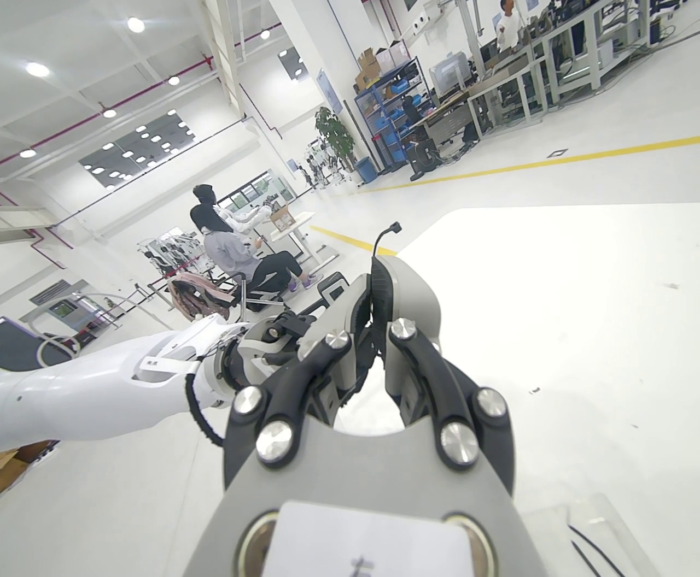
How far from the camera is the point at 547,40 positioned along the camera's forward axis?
9.574ft

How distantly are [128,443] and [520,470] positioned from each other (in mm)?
3130

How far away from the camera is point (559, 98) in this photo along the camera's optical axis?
10.659ft

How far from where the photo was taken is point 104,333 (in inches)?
183.90

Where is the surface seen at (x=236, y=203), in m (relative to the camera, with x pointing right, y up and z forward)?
(-3.247, 1.598, 5.848)

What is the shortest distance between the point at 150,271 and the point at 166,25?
4705 millimetres

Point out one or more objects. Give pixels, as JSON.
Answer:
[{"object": "tie", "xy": [395, 227]}]

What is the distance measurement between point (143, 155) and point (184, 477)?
21.808 feet

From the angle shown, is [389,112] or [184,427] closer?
[184,427]

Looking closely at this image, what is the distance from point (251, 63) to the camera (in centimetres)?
540.8

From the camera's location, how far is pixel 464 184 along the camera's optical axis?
2778 millimetres

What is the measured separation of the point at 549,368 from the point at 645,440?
0.294 feet

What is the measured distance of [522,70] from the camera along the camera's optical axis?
3.063 metres

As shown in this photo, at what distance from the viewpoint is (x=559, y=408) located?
25.5 cm

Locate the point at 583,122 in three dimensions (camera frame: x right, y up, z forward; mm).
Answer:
(2127, 1478, 2438)

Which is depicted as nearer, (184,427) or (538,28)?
(184,427)

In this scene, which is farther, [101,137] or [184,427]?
[101,137]

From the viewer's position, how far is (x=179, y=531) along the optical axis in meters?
1.147
